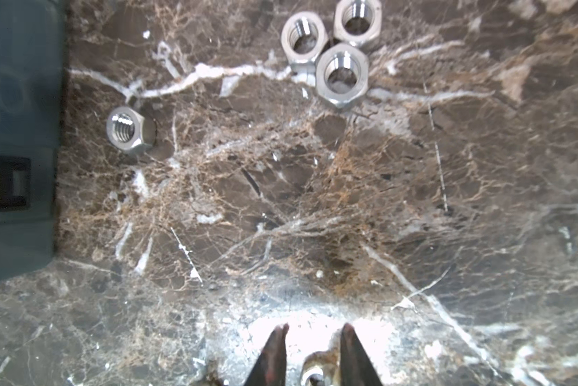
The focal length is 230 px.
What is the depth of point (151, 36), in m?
0.129
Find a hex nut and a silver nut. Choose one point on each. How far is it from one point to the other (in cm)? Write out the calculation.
Hex nut: at (342, 57), depth ≈ 10.7 cm
Silver nut: at (131, 129), depth ≈ 13.1 cm
Gap across the image ≈ 11.8 cm
Depth gap = 13.1 − 10.7 = 2.4 cm
Total distance = √(gap across the image² + depth gap²) = √(11.8² + 2.4²) = 12.0 cm
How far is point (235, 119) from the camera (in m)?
0.126
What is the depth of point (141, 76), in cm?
13.2
